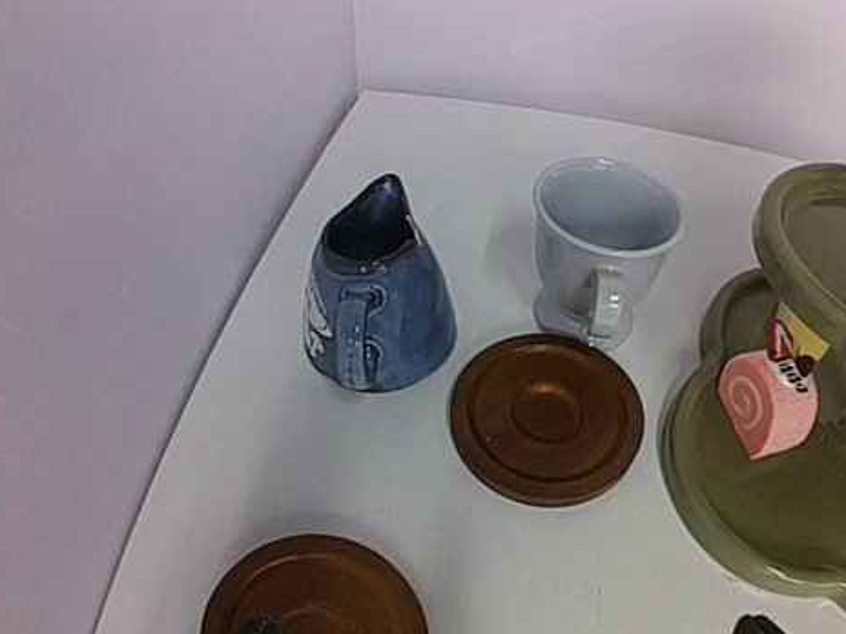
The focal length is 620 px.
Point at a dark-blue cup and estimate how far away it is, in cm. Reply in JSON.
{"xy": [378, 308], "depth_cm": 31.3}
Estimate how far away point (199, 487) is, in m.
0.304
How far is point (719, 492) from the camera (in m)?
0.321
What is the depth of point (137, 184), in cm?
26.2
